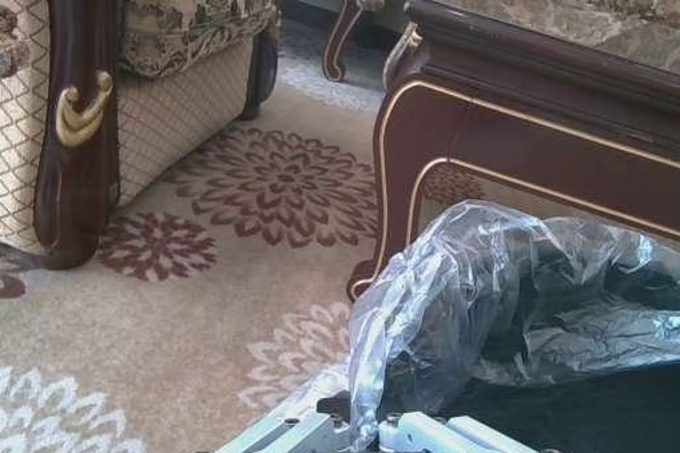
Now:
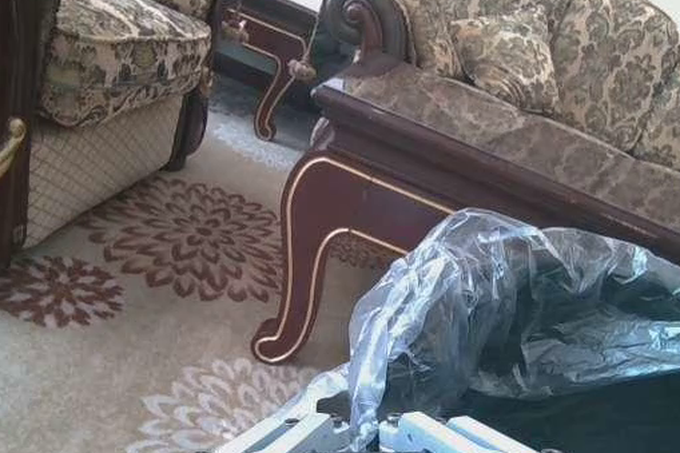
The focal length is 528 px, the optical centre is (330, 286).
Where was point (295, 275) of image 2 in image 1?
[391, 212]
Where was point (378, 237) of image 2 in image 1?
[478, 164]
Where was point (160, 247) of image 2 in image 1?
[246, 197]
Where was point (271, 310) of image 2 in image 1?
[363, 253]
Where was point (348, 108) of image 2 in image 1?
[446, 20]
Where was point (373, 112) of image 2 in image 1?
[474, 21]
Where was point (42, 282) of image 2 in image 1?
[138, 238]
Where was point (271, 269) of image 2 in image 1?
[357, 211]
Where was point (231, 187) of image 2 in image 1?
[307, 132]
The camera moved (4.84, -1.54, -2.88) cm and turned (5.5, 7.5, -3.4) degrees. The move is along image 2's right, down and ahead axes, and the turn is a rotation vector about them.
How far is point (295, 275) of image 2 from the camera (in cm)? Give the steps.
Match in image 1: (391, 212)
Lens distortion: small
Without the rotation = (391, 212) rotated by (-5.5, -7.5, 3.4) degrees = (324, 265)
Parallax in x = 324 - 295 = 29 px
Pixels from centre = 324 - 330 = -6 px
Depth = (focal length × move right - pixels from centre × move ahead) / parallax = (528 × 4.84 - (-6) × (-2.88)) / 29 = (2555.52 - 17.28) / 29 = 2538.24 / 29 = 87.5 cm
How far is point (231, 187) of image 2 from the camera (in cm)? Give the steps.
Match in image 1: (307, 132)
Lens distortion: small
Without the rotation = (307, 132) rotated by (-5.5, -7.5, 3.4) degrees = (246, 181)
Parallax in x = 246 - 231 = 15 px
Pixels from centre = 246 - 330 = -84 px
Depth = (focal length × move right - pixels from centre × move ahead) / parallax = (528 × 4.84 - (-84) × (-2.88)) / 15 = (2555.52 - 241.92) / 15 = 2313.6 / 15 = 154.2 cm
